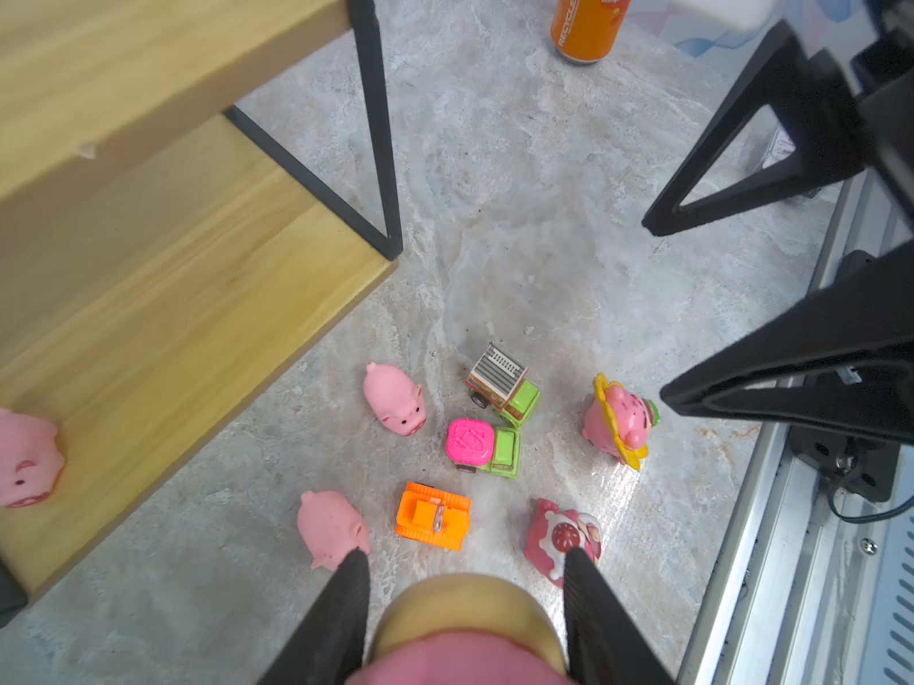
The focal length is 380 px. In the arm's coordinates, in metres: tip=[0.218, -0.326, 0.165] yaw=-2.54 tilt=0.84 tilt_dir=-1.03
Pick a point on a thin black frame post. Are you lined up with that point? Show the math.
Thin black frame post: pixel (381, 136)
Where the gripper would land, going straight down: (459, 572)
Gap right in the picture ≈ -0.036 m
Gap up in the picture ≈ 0.177 m
Picture right, in the arm's axes = (cos(yaw), sin(yaw)) = (cos(-2.54), sin(-2.54)) = (-0.824, -0.566)
Picture up, in the arm's axes = (-sin(yaw), cos(yaw)) = (0.566, -0.824)
Move = gap right × picture right + gap up × picture up = -0.036 × (-0.824, -0.566) + 0.177 × (0.566, -0.824) = (0.130, -0.125) m
New position = tip + move = (0.218, -0.326) + (0.130, -0.125) = (0.348, -0.451) m
Length of the move = √(0.130² + (-0.125)²) = 0.180 m
Lined up (within 0.02 m)? 0.180 ≥ 0.02, so no
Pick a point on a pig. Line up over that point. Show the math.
Pig: pixel (15, 457)
Where the gripper would land, going straight down: (459, 572)
Gap right in the picture ≈ -0.228 m
Gap up in the picture ≈ 0.039 m
Picture right, in the arm's axes = (cos(yaw), sin(yaw)) = (cos(-2.54), sin(-2.54)) = (-0.824, -0.566)
Picture up, in the arm's axes = (-sin(yaw), cos(yaw)) = (0.566, -0.824)
Move = gap right × picture right + gap up × picture up = -0.228 × (-0.824, -0.566) + 0.039 × (0.566, -0.824) = (0.210, 0.097) m
New position = tip + move = (0.218, -0.326) + (0.210, 0.097) = (0.428, -0.229) m
Length of the move = √(0.210² + 0.097²) = 0.231 m
Lined up before the move (within 0.02 m)? 0.231 ≥ 0.02, so no
